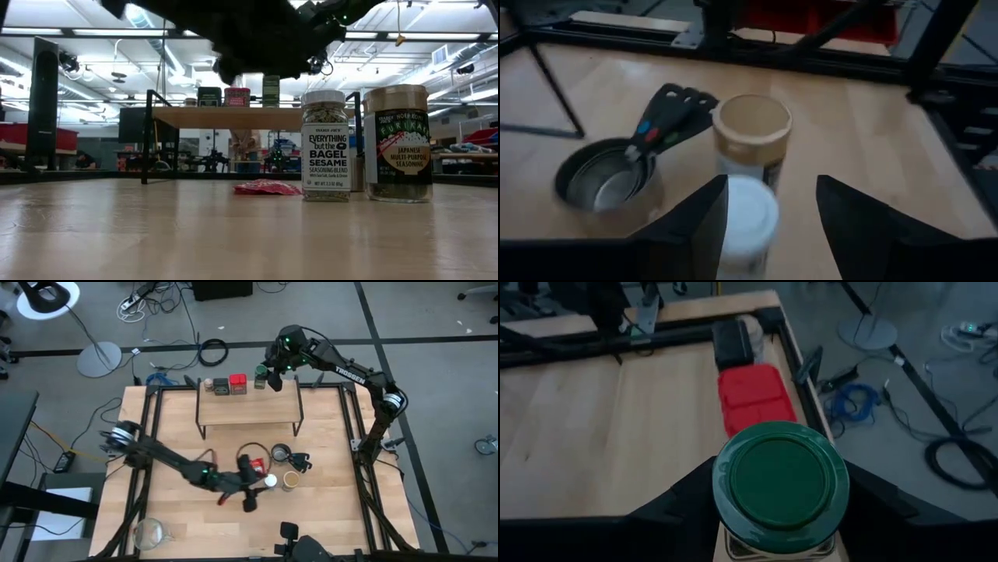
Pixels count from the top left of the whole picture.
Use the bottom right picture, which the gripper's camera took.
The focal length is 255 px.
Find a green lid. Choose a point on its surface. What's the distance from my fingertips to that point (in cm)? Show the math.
Where the fingertips would meet: pixel (776, 467), depth ≈ 10.9 cm
Green lid: pixel (781, 538), depth ≈ 7.0 cm
Forward = object depth - fingertip depth = 7.0 - 10.9 = -3.9 cm
Right of the fingertips ≈ -0.2 cm
Down from the fingertips ≈ 1.4 cm
Straight-line distance = sqrt(forward^2 + right^2 + down^2) = sqrt((-3.9)^2 + (-0.2)^2 + 1.4^2) = 4.1 cm
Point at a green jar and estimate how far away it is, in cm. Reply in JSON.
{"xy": [781, 475], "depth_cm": 7.7}
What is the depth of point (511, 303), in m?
2.160
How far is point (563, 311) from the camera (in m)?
2.086
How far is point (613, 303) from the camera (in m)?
0.496
